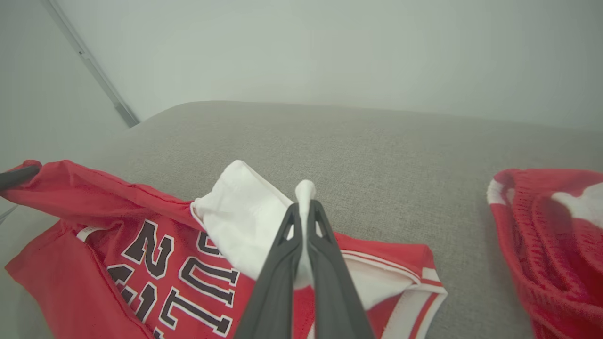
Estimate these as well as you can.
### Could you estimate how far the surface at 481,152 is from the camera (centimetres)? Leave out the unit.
25.1

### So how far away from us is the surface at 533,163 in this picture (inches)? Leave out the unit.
8.7

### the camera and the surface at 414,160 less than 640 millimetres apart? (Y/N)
Y.

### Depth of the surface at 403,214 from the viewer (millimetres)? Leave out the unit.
205

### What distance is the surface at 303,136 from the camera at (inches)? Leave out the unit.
14.0

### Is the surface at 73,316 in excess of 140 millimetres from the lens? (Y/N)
Y.

